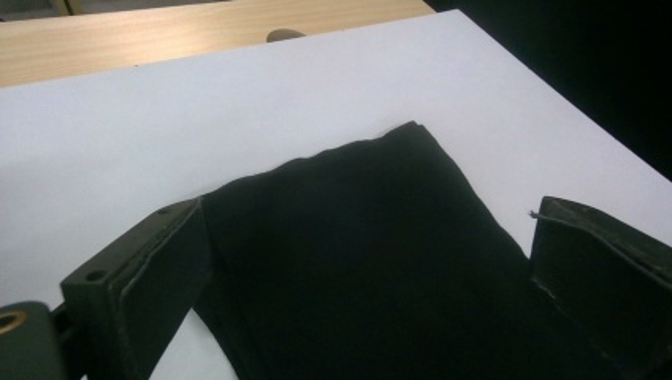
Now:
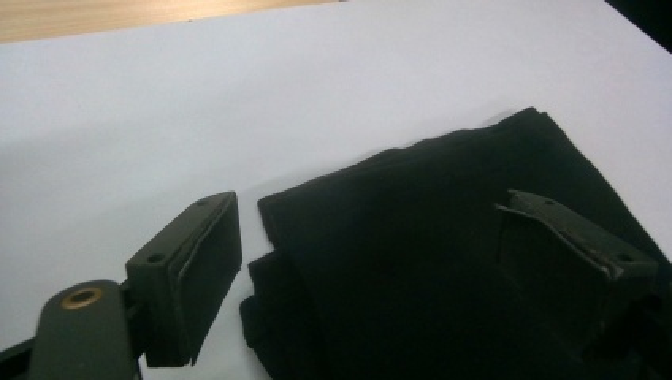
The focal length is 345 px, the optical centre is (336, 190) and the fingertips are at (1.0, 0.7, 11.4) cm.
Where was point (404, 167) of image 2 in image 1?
[308, 172]
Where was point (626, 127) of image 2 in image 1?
[491, 132]
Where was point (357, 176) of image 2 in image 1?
[271, 181]
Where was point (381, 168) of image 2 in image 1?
[289, 174]
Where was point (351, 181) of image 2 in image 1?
[263, 183]
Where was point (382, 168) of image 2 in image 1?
[291, 174]
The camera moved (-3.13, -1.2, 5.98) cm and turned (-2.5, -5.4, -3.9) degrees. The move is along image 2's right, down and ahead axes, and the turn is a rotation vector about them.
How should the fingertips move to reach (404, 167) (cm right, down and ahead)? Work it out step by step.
Same point in image 1: (308, 172)
Lens distortion: small
Without the rotation = (308, 172) rotated by (2.5, 5.4, 3.9) degrees = (342, 156)
Disparity in x = 342 - 404 = -62 px
Pixels from centre = 342 - 336 = 6 px
Depth = (focal length * move right - pixels from centre * move ahead) / disparity = (345 * (-3.13) - 6 * 5.98) / (-62) = (-1079.85 - 35.88) / (-62) = -1115.73 / (-62) = 18.0 cm
Right of the camera = (x - centre x) * depth / focal length = (404 - 336) * 18.0 / 345 = 3.5 cm
Down from the camera = (y - centre y) * depth / focal length = (167 - 190) * 18.0 / 345 = -1.2 cm
From the fingertips = (right, down, depth) - fingertips = (3.5, -1.2, 18.0) - (1.0, 0.7, 11.4) = (2.5, -1.9, 6.6) cm
Between the fingers? no
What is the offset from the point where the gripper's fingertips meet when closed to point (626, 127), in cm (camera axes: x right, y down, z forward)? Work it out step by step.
Same point in image 1: (491, 132)
Lens distortion: small
Without the rotation = (491, 132) rotated by (2.5, 5.4, 3.9) degrees = (538, 126)
Disparity in x = 538 - 626 = -88 px
Pixels from centre = 538 - 336 = 202 px
Depth = (focal length * move right - pixels from centre * move ahead) / disparity = (345 * (-3.13) - 202 * 5.98) / (-88) = (-1079.85 - 1207.96) / (-88) = -2287.81 / (-88) = 26.0 cm
Right of the camera ~ 22.1 cm
Down from the camera ~ -4.8 cm
From the fingertips = (right, down, depth) - fingertips = (22.1, -4.8, 26.0) - (1.0, 0.7, 11.4) = (21.1, -5.5, 14.6) cm
Between the fingers? no
